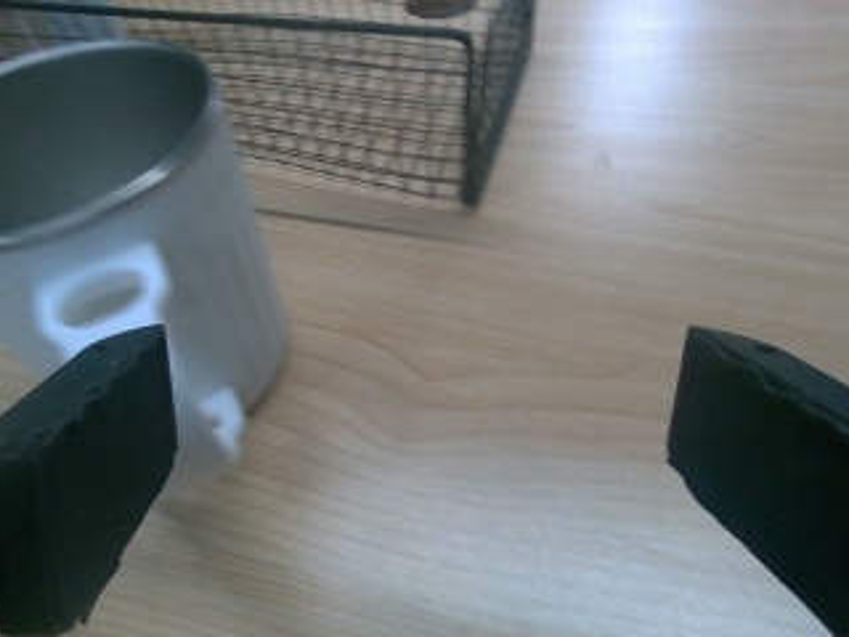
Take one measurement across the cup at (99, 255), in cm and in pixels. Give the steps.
True span ~ 7.5 cm
Edges: (14, 349), (225, 117)
Span in the image = sqrt((225 - 14)**2 + (349 - 117)**2) = 314 px
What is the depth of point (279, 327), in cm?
20.2
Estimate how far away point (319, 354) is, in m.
0.216
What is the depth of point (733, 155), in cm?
26.0
